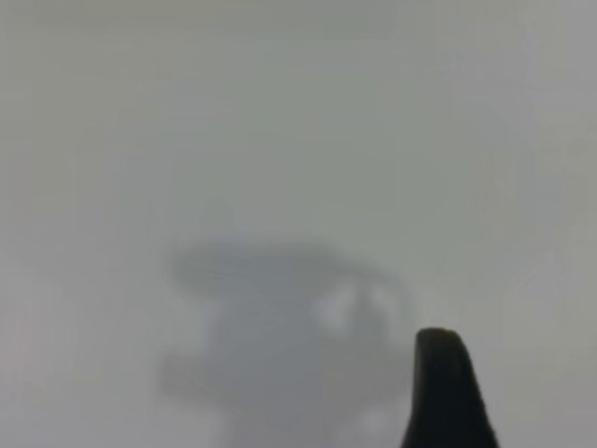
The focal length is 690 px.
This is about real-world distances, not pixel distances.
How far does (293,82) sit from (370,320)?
15.2 cm

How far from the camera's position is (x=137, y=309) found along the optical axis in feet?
1.33

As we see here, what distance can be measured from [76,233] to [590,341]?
0.31 m

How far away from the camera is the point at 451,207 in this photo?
0.41 meters

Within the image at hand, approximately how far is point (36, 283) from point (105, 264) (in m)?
0.04

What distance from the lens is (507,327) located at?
40.3cm

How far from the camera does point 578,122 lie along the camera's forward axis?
420 millimetres

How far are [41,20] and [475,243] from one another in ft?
0.96

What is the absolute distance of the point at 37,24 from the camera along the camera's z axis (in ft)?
1.40

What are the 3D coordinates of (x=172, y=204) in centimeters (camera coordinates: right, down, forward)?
(-7.4, -1.2, 41.3)

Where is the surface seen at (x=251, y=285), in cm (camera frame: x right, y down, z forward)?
(-2.7, 3.6, 40.7)

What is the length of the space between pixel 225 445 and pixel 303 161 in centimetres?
17.0

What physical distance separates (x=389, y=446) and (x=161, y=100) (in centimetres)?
24.4

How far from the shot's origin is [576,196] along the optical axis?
414 mm

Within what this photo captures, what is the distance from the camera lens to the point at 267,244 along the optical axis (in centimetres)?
41.0

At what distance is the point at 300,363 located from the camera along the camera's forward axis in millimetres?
401

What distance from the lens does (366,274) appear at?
16.04 inches

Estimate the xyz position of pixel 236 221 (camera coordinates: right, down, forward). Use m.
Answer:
(-0.036, -0.002, 0.412)
